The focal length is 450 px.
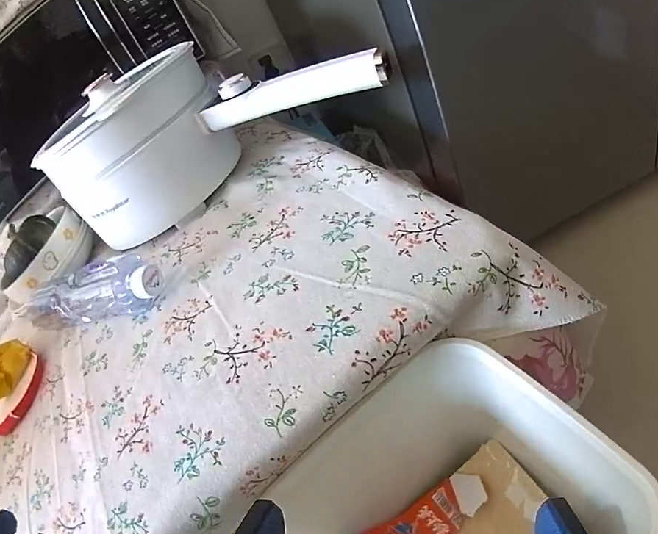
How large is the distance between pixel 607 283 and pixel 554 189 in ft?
0.538

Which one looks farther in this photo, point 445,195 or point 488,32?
point 445,195

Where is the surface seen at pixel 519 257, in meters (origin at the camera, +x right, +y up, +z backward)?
(0.134, 0.011, -0.305)

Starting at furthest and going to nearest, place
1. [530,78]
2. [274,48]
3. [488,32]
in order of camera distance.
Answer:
[274,48] > [530,78] > [488,32]

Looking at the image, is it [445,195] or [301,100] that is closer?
[301,100]

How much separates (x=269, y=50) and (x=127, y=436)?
89.7 centimetres

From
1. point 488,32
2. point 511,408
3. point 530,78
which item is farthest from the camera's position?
point 530,78

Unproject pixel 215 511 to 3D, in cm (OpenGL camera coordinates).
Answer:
(-8.1, -15.4, -26.1)

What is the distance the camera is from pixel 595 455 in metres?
0.230

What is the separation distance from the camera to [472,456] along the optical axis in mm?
388

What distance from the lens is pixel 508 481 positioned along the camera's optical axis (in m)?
0.363

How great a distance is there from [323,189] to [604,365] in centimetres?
41.9

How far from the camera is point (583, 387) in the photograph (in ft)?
1.295

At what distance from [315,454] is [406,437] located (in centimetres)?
9.5

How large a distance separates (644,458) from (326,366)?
0.419 m

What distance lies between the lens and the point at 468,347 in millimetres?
310

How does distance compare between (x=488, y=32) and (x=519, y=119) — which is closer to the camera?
(x=488, y=32)

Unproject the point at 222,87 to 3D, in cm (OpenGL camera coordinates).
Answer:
(-11.9, 19.8, -45.7)

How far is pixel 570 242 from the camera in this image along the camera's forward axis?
66.7 cm

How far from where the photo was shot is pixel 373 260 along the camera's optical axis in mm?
344

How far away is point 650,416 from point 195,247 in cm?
57.6

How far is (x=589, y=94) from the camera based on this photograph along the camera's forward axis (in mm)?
515

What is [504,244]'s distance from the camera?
1.014 feet
